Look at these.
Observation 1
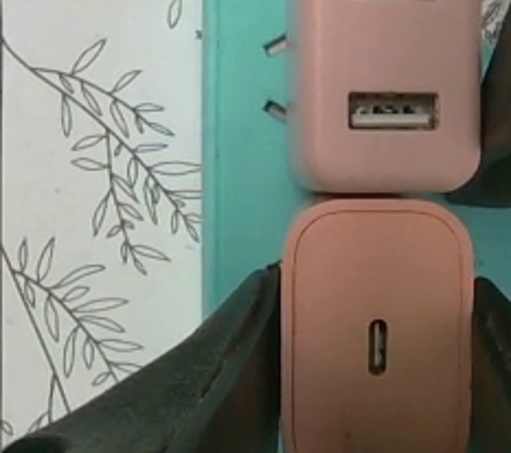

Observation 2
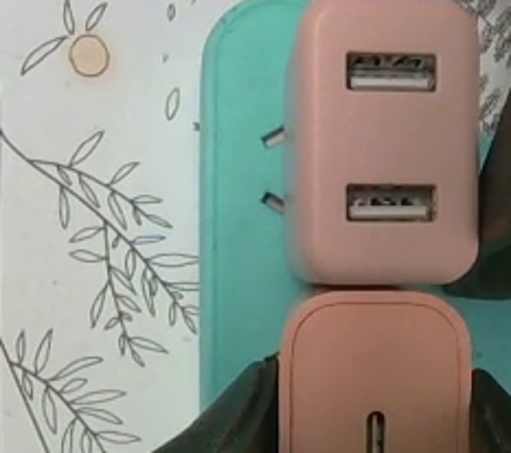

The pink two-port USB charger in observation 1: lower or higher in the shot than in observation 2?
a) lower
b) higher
b

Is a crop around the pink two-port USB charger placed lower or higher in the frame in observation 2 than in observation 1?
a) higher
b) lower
b

